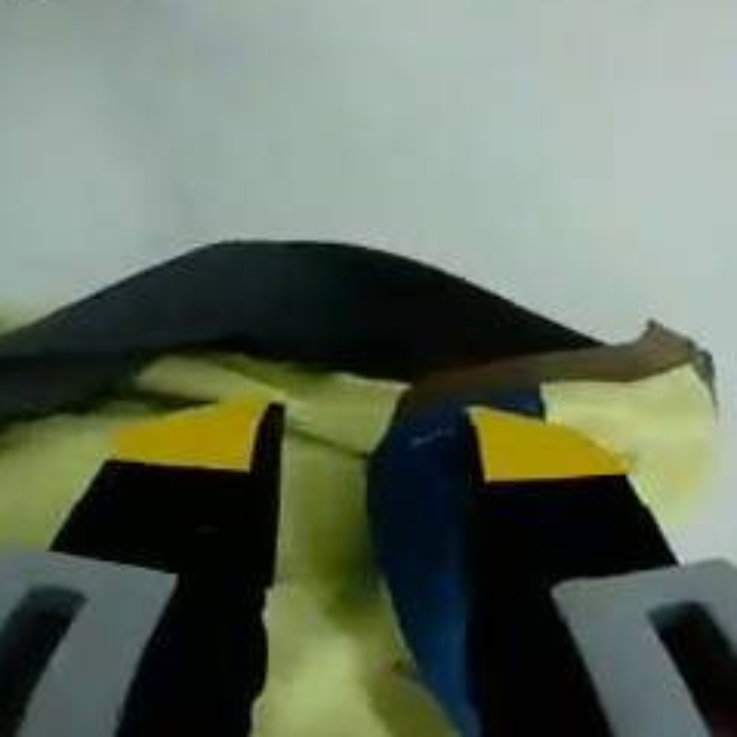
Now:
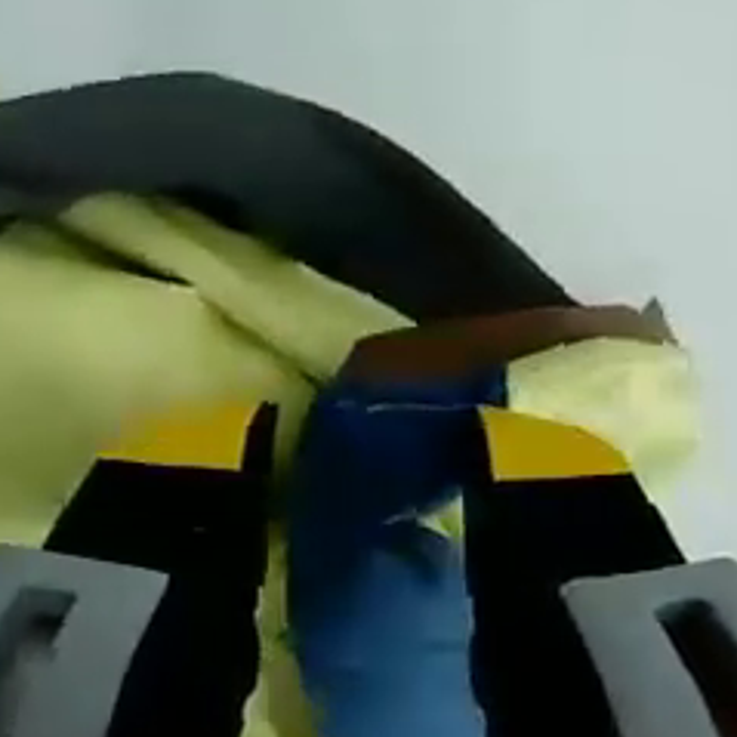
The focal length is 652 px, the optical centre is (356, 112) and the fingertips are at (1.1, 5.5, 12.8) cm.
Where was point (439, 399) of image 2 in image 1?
[448, 424]
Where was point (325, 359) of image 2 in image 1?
[371, 436]
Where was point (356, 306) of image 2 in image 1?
[390, 392]
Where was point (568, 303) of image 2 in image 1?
[590, 345]
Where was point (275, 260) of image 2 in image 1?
[318, 375]
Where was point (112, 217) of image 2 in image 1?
[177, 373]
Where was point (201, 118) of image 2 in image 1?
[235, 278]
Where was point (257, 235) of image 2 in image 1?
[303, 361]
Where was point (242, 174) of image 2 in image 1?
[279, 313]
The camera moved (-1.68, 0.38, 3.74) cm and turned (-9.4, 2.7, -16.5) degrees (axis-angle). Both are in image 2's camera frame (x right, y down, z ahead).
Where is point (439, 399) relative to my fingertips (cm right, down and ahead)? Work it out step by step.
Match in image 1: (448, 424)
Lens distortion: too large to triangulate
Depth by eye ≈ 11.2 cm
Right of the camera ≈ 1.5 cm
Down from the camera ≈ 5.3 cm
From the fingertips = (right, down, depth) − fingertips = (1.5, 5.3, 11.2) − (1.1, 5.5, 12.8) = (0.4, -0.2, -1.6) cm
Is that point where the fingertips would close? yes
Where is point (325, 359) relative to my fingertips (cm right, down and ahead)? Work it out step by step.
Match in image 1: (371, 436)
Lens distortion: too large to triangulate
Depth by eye ≈ 14.4 cm
Right of the camera ≈ -0.7 cm
Down from the camera ≈ 5.7 cm
From the fingertips = (right, down, depth) − fingertips = (-0.7, 5.7, 14.4) − (1.1, 5.5, 12.8) = (-1.8, 0.2, 1.6) cm
Is that point where the fingertips would close? no
